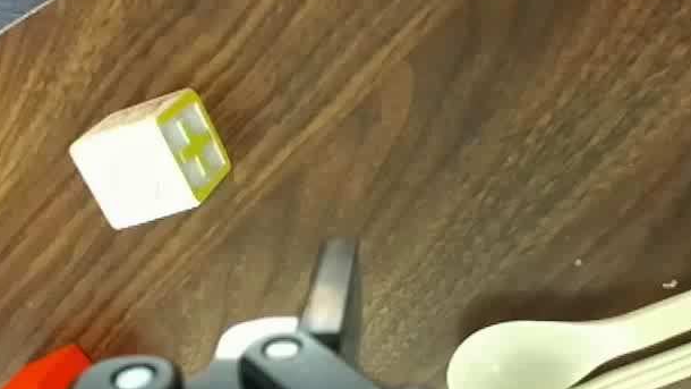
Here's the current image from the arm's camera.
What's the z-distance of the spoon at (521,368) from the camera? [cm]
27.4 cm
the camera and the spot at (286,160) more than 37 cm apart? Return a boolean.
false
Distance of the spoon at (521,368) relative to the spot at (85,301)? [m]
0.164 m
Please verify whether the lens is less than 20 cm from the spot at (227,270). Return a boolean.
false
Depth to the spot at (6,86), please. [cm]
29.0 cm
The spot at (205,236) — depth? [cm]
29.8 cm
